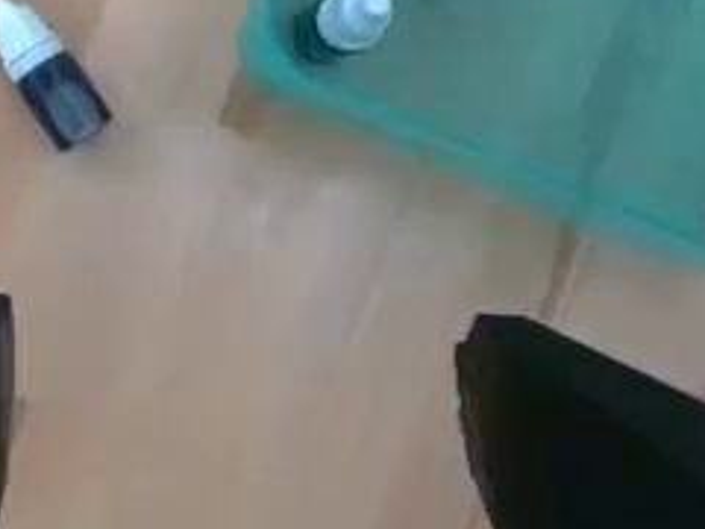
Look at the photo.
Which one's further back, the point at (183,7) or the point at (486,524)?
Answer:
The point at (486,524)
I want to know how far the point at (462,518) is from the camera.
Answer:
314 mm
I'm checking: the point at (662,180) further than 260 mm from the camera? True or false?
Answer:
True
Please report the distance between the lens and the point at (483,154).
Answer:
310 mm
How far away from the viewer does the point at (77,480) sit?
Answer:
273 mm
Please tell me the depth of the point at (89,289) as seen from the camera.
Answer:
271 mm
